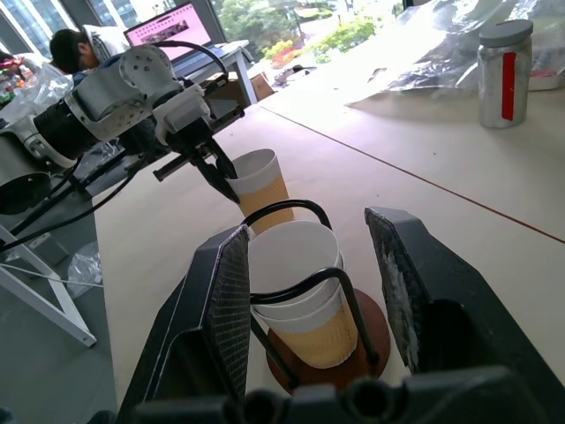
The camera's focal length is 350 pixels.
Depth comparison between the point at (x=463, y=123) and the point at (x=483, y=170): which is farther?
I think the point at (x=463, y=123).
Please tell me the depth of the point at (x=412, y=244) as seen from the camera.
Its depth is about 73 mm.
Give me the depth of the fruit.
I can't see the fruit here.
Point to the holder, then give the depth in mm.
(x=305, y=283), 186 mm
